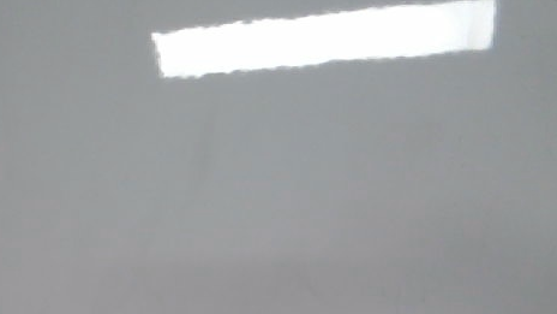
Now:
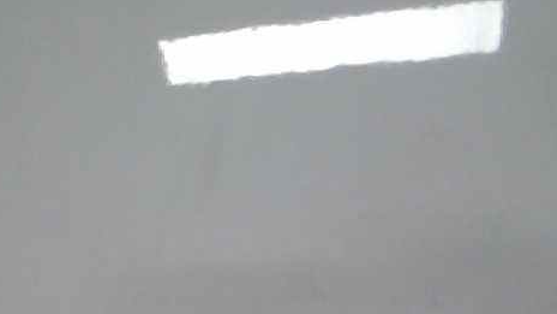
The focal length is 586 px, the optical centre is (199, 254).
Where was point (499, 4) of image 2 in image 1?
[492, 0]
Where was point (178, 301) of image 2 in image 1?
[167, 294]
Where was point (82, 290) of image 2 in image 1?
[71, 282]
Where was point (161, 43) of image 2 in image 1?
[153, 35]
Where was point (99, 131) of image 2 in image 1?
[90, 123]
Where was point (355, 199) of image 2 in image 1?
[346, 194]
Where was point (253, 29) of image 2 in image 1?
[246, 22]
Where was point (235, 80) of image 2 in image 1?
[228, 73]
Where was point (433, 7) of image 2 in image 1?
[426, 3]
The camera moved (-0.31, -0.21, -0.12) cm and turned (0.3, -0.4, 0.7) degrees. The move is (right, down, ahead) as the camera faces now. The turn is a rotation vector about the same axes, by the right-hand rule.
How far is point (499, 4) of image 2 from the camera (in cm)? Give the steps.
Match in image 1: (492, 0)
Lens distortion: small
With the camera's turn undone = (492, 0) rotated by (-0.3, 0.4, -0.7) degrees = (493, -1)
Parallax in x = 493 - 499 = -6 px, too small to triangulate
Depth by eye ~ 32.1 cm
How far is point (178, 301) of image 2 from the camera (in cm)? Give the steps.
Match in image 1: (167, 294)
Lens distortion: small
With the camera's turn undone = (167, 294) rotated by (-0.3, 0.4, -0.7) degrees = (172, 297)
Parallax in x = 172 - 178 = -6 px, too small to triangulate
Depth by eye ~ 34.3 cm
